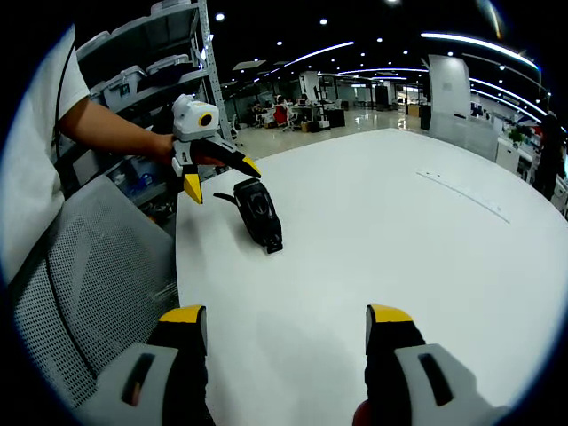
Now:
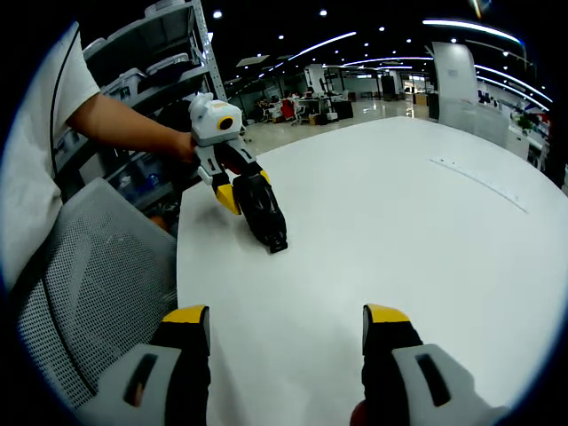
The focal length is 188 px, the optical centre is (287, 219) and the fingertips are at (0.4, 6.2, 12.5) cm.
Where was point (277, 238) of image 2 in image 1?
[273, 240]
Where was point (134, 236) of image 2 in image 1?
[133, 234]
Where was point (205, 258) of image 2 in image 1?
[203, 257]
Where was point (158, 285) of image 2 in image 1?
[158, 282]
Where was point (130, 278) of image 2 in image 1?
[129, 275]
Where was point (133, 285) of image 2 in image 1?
[133, 281]
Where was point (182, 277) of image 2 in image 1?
[180, 276]
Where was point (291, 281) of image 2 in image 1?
[287, 280]
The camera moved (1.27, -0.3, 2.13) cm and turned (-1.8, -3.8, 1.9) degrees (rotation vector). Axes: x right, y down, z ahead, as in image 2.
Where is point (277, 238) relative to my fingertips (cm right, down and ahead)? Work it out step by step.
Match in image 1: (273, 240)
Lens distortion: small
With the camera's turn undone = (273, 240) rotated by (1.8, 3.8, -1.9) degrees = (286, 234)
Parallax in x = 286 - 277 = 9 px, too small to triangulate
Depth by eye ≈ 24.3 cm
Right of the camera = (x - centre x) * depth / focal length = (277 - 287) * 24.3 / 188 = -1.3 cm
Down from the camera = (y - centre y) * depth / focal length = (238 - 219) * 24.3 / 188 = 2.5 cm
Offset = (right, down, depth) - fingertips = (-1.3, 2.5, 24.3) - (0.4, 6.2, 12.5) = (-1.7, -3.7, 11.8) cm
Between the fingers? no
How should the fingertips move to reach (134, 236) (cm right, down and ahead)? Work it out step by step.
Match in image 1: (133, 234)
Lens distortion: too large to triangulate
Depth by eye ≈ 22.5 cm
Right of the camera ≈ -24.2 cm
Down from the camera ≈ 2.7 cm
Offset = (right, down, depth) - fingertips = (-24.2, 2.7, 22.5) - (0.4, 6.2, 12.5) = (-24.6, -3.5, 10.0) cm
Between the fingers? no
